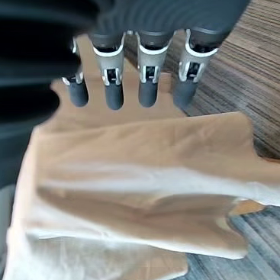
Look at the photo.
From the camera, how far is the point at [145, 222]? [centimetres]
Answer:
~33.2 centimetres
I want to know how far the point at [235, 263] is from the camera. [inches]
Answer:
~26.4 inches
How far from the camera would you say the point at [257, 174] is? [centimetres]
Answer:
~38.6 centimetres
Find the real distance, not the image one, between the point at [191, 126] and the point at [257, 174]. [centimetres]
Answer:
~13.2 centimetres
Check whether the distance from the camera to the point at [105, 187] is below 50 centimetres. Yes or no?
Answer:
Yes
